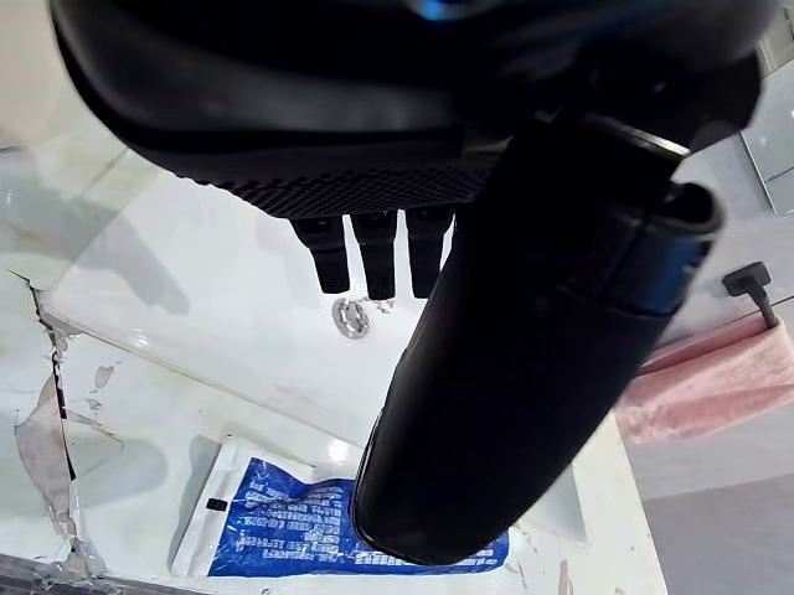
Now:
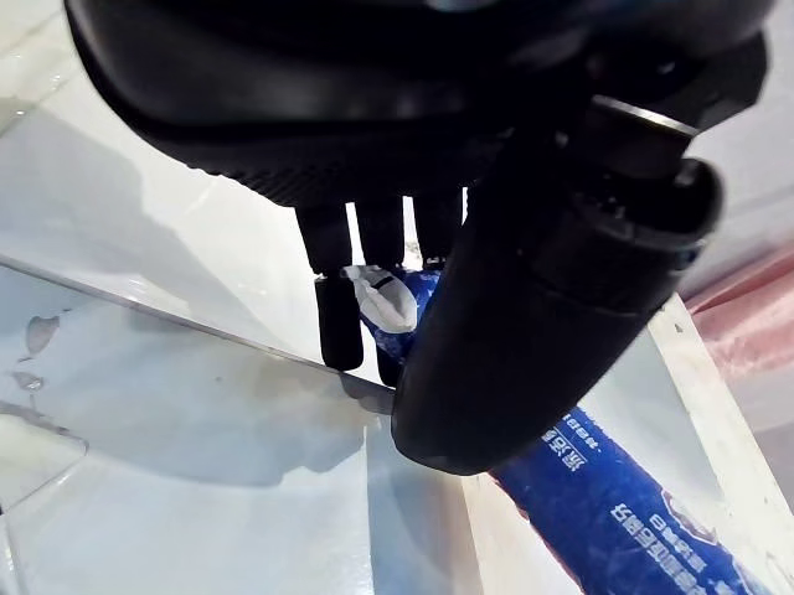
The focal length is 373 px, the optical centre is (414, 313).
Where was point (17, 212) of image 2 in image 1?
[95, 299]
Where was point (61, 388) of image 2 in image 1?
[112, 410]
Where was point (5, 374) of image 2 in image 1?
[82, 400]
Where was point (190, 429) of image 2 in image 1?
[180, 441]
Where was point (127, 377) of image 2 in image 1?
[148, 406]
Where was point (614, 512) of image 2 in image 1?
hidden
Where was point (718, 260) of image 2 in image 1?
hidden
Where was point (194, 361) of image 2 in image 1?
[187, 398]
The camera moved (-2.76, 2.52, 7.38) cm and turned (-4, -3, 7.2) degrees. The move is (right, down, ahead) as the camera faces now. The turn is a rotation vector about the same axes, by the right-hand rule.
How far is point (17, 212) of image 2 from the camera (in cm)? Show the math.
Match in image 1: (95, 299)
Lens distortion: small
With the camera's turn undone = (95, 299) rotated by (4, 3, -7.2) degrees = (126, 311)
Disparity in x = 126 - 17 = 109 px
Pixels from centre = 126 - 414 = -288 px
Depth = (focal length × move right - pixels from centre × move ahead) / disparity = (373 × (-2.76) - (-288) × 7.38) / 109 = (-1029.48 - (-2125.44)) / 109 = 1095.96 / 109 = 10.1 cm
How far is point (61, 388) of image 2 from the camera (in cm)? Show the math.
Match in image 1: (112, 410)
Lens distortion: small
With the camera's turn undone = (112, 410) rotated by (4, 3, -7.2) degrees = (160, 413)
Disparity in x = 160 - 61 = 99 px
Pixels from centre = 160 - 414 = -254 px
Depth = (focal length × move right - pixels from centre × move ahead) / disparity = (373 × (-2.76) - (-254) × 7.38) / 99 = (-1029.48 - (-1874.52)) / 99 = 845.04 / 99 = 8.5 cm
